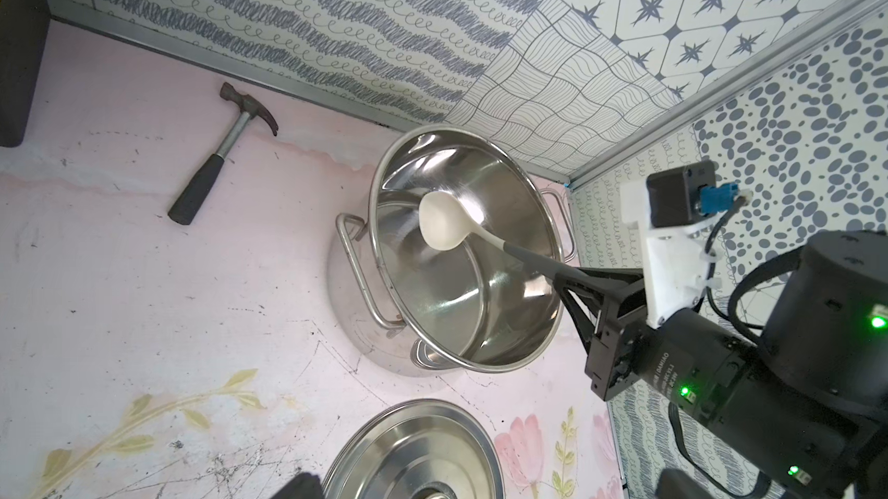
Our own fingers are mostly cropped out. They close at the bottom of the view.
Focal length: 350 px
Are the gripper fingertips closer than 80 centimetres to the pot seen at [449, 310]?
Yes.
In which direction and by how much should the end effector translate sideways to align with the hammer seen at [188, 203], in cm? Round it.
Left: 31 centimetres.
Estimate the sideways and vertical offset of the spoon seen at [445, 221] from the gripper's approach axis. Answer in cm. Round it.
Left: 6 centimetres; down: 5 centimetres.
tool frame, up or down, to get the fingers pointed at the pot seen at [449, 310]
Down.
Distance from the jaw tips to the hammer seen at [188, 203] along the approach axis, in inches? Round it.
12 inches.
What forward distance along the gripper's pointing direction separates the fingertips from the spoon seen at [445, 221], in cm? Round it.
40 centimetres.
